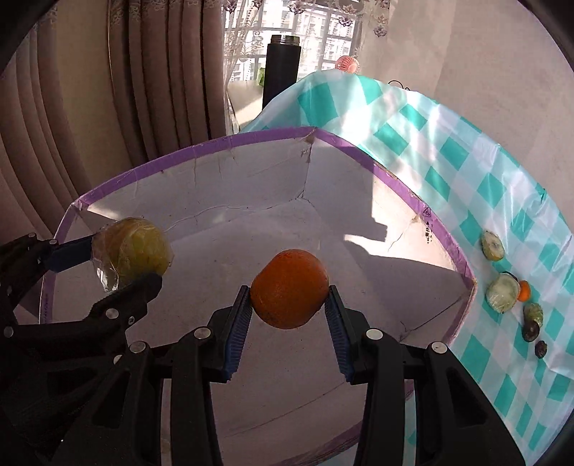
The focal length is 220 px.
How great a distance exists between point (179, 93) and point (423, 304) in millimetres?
779

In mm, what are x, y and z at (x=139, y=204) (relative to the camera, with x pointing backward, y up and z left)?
(-207, 38, 170)

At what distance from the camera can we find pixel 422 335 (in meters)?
0.166

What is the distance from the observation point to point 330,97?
0.262 m

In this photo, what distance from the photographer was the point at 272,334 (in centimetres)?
20.9

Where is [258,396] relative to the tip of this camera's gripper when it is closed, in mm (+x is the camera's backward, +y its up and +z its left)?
(-39, -113, 29)

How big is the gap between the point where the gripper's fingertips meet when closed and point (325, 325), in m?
0.111

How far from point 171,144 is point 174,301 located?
65.0 centimetres

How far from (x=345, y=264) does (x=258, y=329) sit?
12.9 centimetres

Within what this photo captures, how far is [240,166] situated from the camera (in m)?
0.247

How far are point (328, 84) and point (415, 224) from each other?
0.715ft

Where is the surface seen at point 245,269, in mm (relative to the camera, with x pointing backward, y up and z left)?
(-255, -36, 51)

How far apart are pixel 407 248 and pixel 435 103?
1.322 feet

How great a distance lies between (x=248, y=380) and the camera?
0.178 m

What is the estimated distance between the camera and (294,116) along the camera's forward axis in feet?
0.864

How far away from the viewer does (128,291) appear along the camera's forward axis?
0.310 ft

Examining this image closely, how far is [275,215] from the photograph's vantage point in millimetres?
308

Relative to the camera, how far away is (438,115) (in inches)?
13.67

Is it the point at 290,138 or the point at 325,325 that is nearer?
the point at 325,325

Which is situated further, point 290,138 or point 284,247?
point 284,247

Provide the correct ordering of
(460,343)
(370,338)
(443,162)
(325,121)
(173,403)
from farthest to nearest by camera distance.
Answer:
(443,162), (325,121), (460,343), (370,338), (173,403)

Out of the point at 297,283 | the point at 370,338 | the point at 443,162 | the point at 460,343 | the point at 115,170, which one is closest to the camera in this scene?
the point at 370,338

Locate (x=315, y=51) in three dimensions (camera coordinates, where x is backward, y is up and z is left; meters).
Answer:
(-0.880, 1.019, -0.147)

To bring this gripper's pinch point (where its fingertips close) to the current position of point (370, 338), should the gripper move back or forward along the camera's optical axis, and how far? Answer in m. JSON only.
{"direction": "back", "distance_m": 0.056}

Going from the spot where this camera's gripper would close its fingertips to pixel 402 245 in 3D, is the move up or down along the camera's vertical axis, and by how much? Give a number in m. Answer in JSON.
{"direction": "up", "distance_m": 0.029}

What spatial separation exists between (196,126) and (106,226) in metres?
0.669

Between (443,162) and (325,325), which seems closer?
(325,325)
